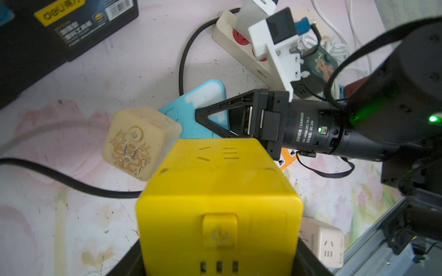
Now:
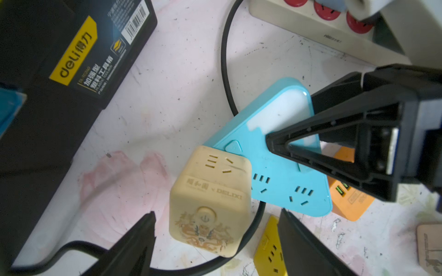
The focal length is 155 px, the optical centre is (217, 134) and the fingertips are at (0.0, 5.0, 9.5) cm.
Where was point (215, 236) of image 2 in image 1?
[138, 156]
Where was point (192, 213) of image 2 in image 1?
[126, 131]
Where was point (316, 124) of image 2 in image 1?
[222, 103]
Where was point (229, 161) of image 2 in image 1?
[166, 118]
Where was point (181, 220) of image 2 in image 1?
[116, 138]
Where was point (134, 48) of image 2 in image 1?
[113, 25]
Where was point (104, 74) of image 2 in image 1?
[80, 33]
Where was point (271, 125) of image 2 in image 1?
[199, 103]
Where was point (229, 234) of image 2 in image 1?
[149, 154]
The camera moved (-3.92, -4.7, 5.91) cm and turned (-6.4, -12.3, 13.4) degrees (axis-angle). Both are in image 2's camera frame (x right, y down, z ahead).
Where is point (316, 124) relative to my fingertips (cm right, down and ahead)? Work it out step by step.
Same point in image 1: (222, 103)
Lens distortion: small
Without the rotation = (222, 103) rotated by (6.4, 12.3, -13.4) degrees = (246, 79)
Disparity in x = 246 - 316 = -70 px
Pixels from centre = 246 - 217 = 29 px
Depth = (focal length × move right - pixels from centre × move ahead) / disparity = (155 × (-3.92) - 29 × 5.91) / (-70) = (-607.6 - 171.39) / (-70) = -778.99 / (-70) = 11.1 cm
Right of the camera = (x - centre x) × depth / focal length = (316 - 217) × 11.1 / 155 = 7.1 cm
Down from the camera = (y - centre y) × depth / focal length = (124 - 134) × 11.1 / 155 = -0.7 cm
From the fingertips = (right, down, depth) - fingertips = (7.1, -0.7, 11.1) - (0.0, 5.0, 9.5) = (7.1, -5.7, 1.6) cm
Between the fingers? no
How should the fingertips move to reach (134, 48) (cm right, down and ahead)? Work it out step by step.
Same point in image 1: (113, 25)
Lens distortion: small, but non-square pixels can throw off triangulation
Depth ≈ 18.4 cm
Right of the camera ≈ -9.8 cm
Down from the camera ≈ -9.5 cm
From the fingertips = (right, down, depth) - fingertips = (-9.8, -9.5, 18.4) - (0.0, 5.0, 9.5) = (-9.8, -14.5, 8.9) cm
Between the fingers? no
